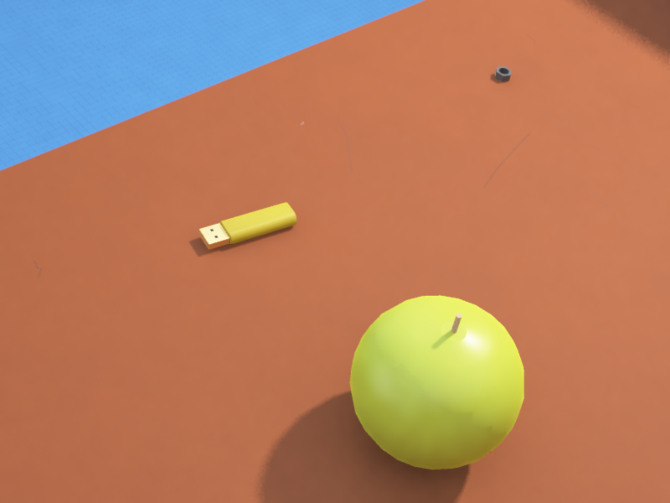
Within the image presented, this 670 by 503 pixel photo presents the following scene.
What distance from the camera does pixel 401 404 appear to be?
434 mm

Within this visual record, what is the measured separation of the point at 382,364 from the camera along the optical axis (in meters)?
0.441

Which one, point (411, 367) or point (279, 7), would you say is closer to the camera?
point (411, 367)

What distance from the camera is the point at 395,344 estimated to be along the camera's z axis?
44.1 cm

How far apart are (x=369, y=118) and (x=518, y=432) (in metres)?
0.232

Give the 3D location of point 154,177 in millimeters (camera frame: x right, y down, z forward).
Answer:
(-100, -41, 584)

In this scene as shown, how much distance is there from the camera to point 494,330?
0.451 meters

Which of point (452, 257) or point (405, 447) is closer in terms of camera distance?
point (405, 447)

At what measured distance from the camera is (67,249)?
53.8 centimetres

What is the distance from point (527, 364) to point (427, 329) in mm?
106

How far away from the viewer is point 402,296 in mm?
547

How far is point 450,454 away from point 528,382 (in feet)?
0.308

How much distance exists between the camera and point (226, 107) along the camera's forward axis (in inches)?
24.96

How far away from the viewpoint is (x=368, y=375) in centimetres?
44.5

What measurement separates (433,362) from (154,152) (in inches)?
9.50

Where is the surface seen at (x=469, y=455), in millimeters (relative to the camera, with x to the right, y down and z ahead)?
(57, 86, 444)

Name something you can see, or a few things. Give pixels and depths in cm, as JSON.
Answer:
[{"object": "USB stick", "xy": [248, 225], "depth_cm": 55.5}]

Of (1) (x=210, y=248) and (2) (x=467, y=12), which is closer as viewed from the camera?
(1) (x=210, y=248)
